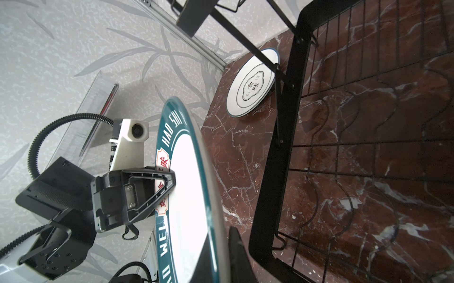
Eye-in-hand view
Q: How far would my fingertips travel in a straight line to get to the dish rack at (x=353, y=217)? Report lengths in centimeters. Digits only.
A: 19.2
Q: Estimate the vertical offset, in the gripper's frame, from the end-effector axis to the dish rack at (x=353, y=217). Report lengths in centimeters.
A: 7.5 down
